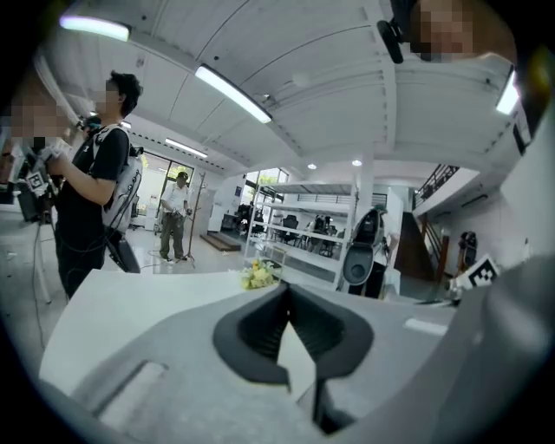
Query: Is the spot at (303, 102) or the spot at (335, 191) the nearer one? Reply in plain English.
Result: That's the spot at (303, 102).
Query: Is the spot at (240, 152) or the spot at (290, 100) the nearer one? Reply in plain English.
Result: That's the spot at (290, 100).
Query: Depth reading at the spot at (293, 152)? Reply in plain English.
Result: I'd say 8.8 ft.
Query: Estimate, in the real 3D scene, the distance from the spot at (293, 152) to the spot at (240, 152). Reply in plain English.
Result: I'd say 5.5 ft.
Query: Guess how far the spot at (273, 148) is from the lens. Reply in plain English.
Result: Somewhere near 9.8 ft.
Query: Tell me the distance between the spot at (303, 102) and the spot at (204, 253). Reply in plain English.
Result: It comes to 11.5 ft.
